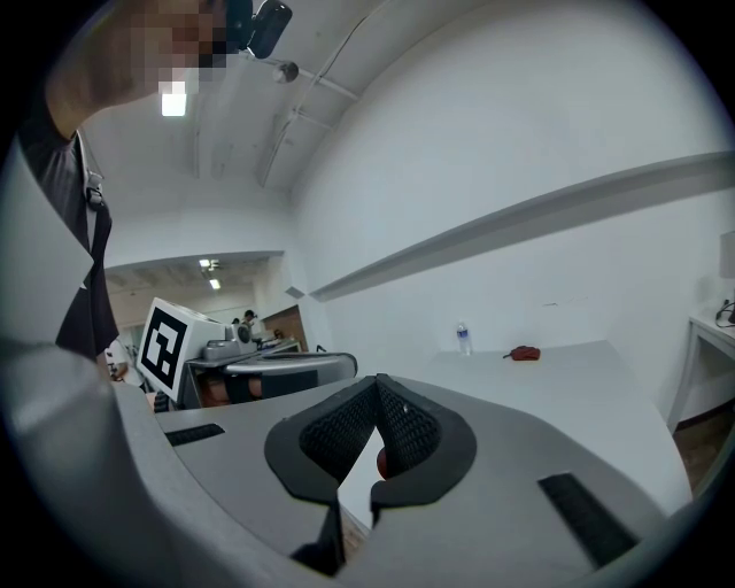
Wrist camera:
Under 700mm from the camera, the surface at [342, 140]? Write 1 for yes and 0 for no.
0
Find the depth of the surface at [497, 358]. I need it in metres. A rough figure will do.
around 0.72m
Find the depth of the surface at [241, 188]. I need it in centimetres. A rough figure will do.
around 170cm
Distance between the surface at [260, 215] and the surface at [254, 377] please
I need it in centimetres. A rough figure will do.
around 235cm
